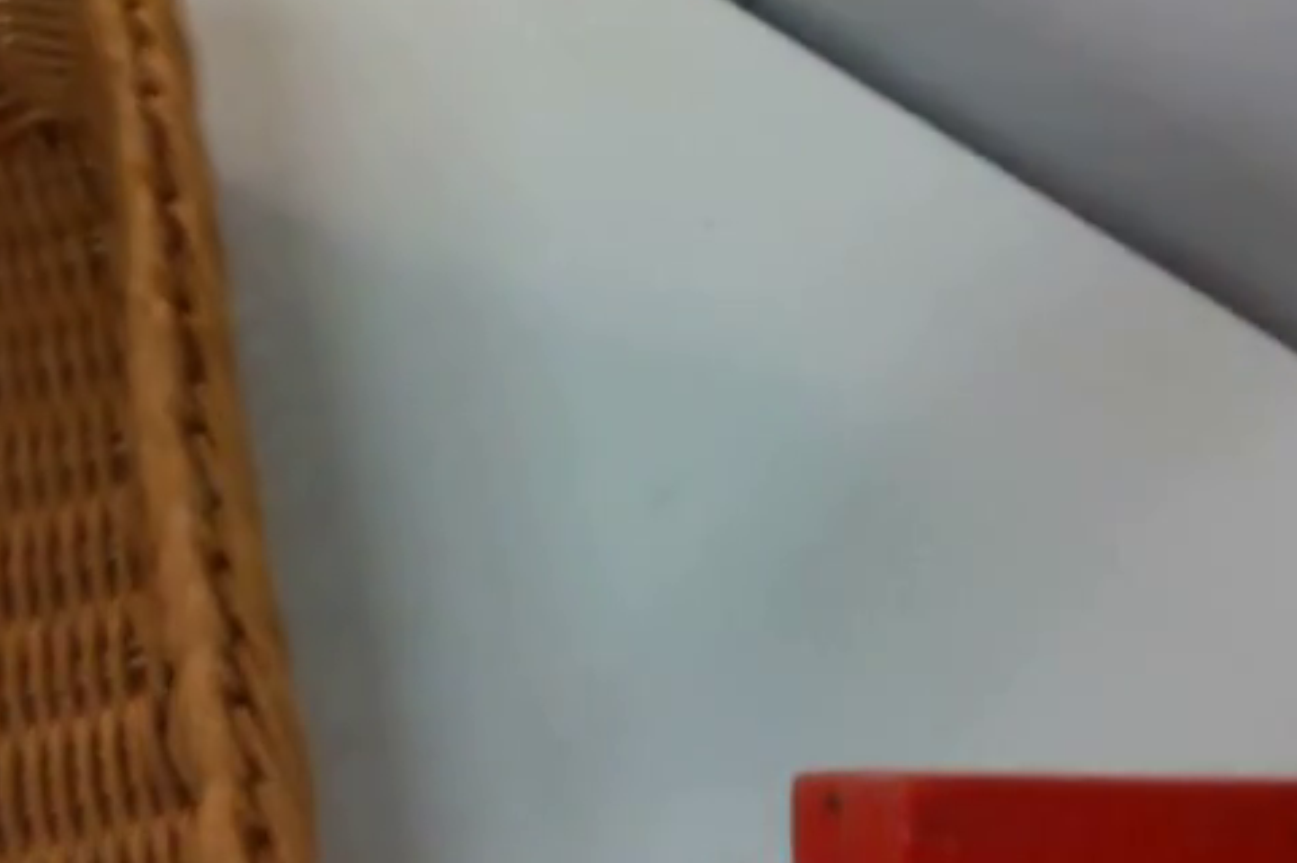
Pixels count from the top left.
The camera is 343 millimetres above the tabletop.
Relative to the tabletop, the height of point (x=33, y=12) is 39 millimetres.
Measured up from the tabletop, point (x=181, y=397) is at 64 millimetres.
